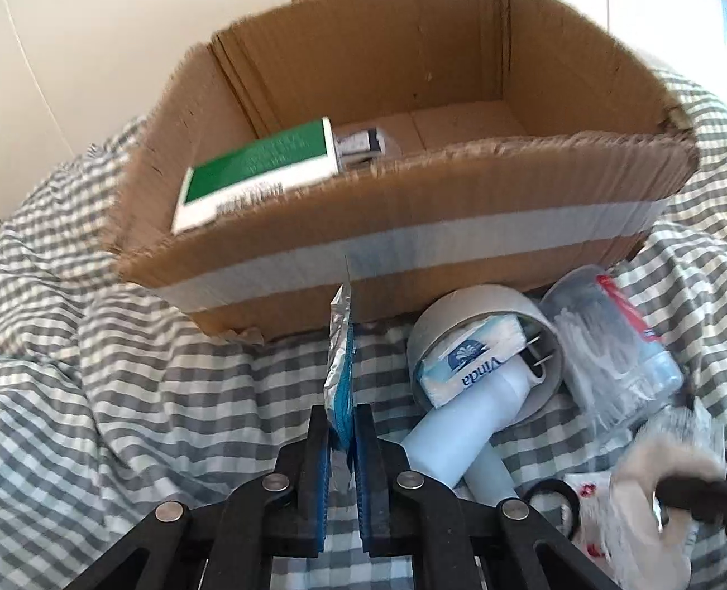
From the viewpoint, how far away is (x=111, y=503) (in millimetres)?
118

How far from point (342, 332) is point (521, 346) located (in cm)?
7.7

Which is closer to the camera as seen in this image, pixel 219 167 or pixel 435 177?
pixel 435 177

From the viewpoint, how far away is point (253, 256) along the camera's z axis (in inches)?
4.59

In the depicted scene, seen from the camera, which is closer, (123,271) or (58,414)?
(123,271)

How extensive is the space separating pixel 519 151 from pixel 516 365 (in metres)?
0.09

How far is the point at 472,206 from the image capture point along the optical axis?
0.11 meters

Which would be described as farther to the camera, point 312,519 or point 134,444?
point 134,444

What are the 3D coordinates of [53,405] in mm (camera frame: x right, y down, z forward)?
(-224, 74, 162)

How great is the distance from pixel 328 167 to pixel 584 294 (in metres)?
0.15

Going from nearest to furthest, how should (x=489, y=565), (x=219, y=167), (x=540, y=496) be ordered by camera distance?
(x=489, y=565), (x=540, y=496), (x=219, y=167)

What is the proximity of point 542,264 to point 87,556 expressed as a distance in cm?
27.8

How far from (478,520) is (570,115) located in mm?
238

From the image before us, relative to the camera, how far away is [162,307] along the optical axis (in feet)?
0.79

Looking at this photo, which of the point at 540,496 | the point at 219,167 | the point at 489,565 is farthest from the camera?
the point at 219,167

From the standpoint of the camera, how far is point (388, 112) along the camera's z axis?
287 mm

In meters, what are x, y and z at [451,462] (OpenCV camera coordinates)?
(0.035, 0.064, 0.119)

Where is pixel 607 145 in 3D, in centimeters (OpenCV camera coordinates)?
(7.8, -4.9, 8.1)

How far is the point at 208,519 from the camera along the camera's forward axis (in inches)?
2.45

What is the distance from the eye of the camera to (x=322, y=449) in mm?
89

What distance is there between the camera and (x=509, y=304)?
0.14m

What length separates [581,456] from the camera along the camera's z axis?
0.436 feet
